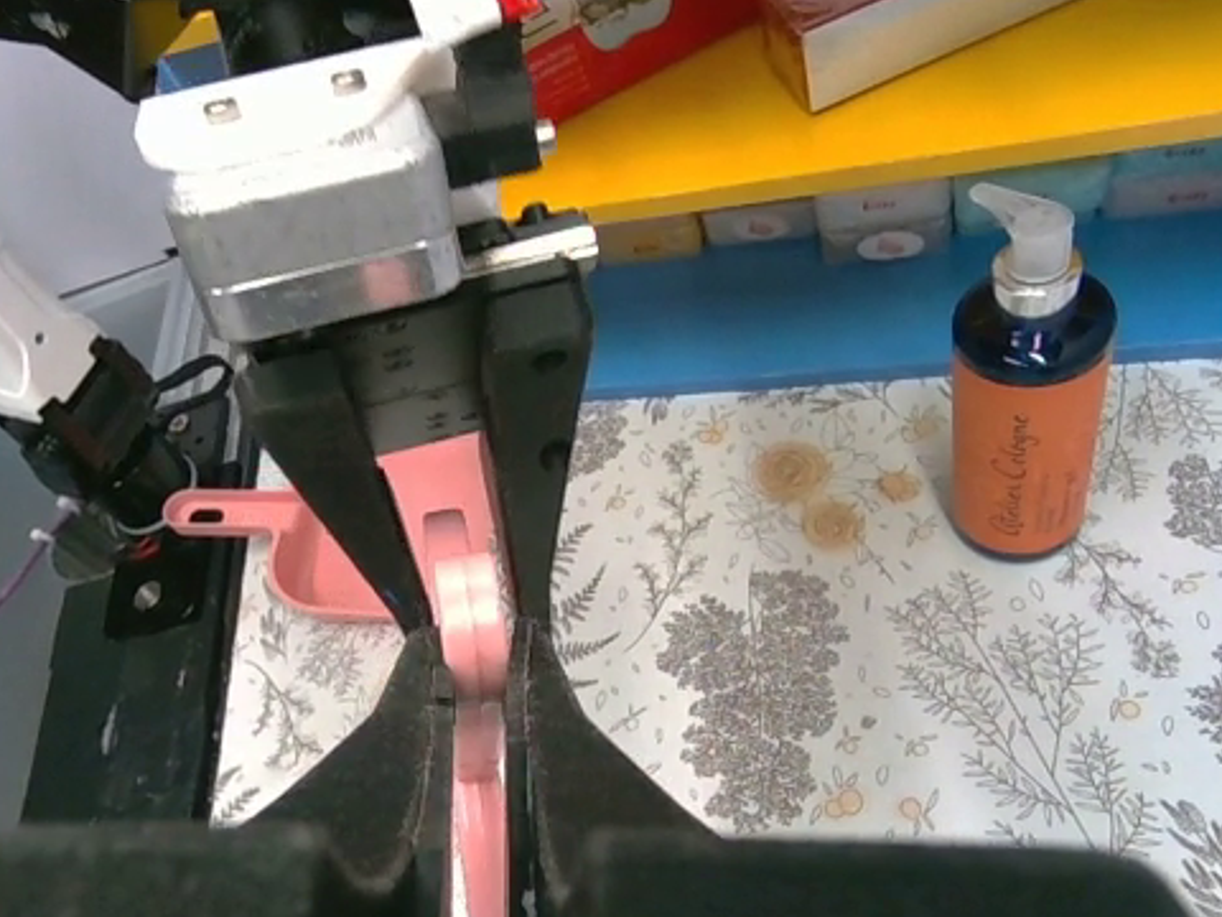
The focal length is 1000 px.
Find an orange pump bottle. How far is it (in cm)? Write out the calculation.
Position in the image: (1027, 424)
Edges: (953, 364), (1106, 388)
Size in pixels = √((1106 − 953)² + (388 − 364)²) = 155 px
Actual size ≈ 5.4 cm
Distance from the camera = focal length × actual size ÷ size in pixels = 1000 × 5.4 ÷ 155 = 34.8 cm
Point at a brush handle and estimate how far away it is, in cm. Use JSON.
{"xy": [482, 589], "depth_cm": 13.9}
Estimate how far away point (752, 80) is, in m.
0.490
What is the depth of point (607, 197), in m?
0.481
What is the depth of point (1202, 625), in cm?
41.4
